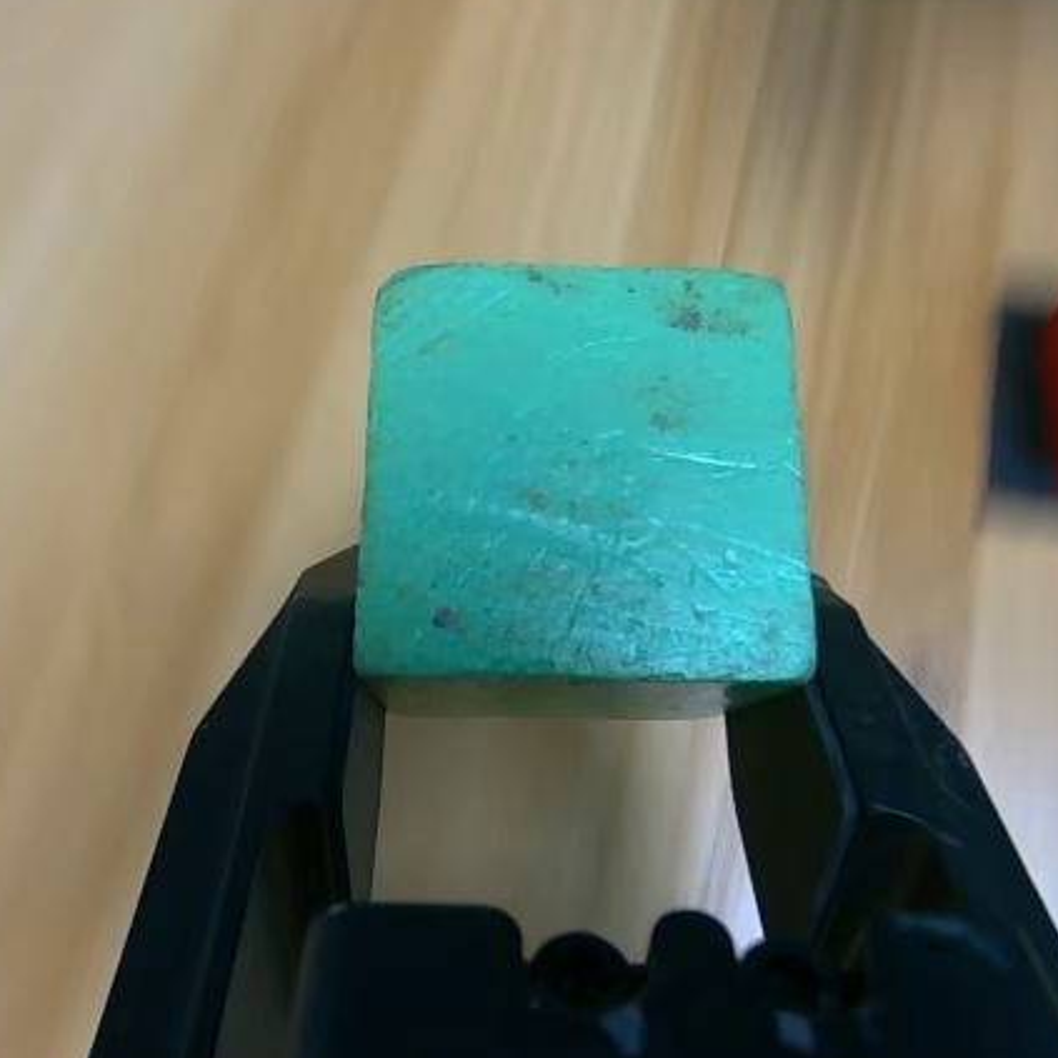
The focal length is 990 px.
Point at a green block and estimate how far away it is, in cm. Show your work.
Position in the image: (584, 541)
Endpoints: (366, 486), (804, 496)
Size in the image = √((804 − 366)² + (496 − 486)²) = 438 px
Real size ≈ 4.0 cm
Distance from the camera = focal length × real size ÷ size in the image = 990 × 4.0 ÷ 438 = 9.0 cm
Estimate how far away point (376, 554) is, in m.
0.088
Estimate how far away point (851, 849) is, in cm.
8.1
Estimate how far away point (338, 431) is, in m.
0.206
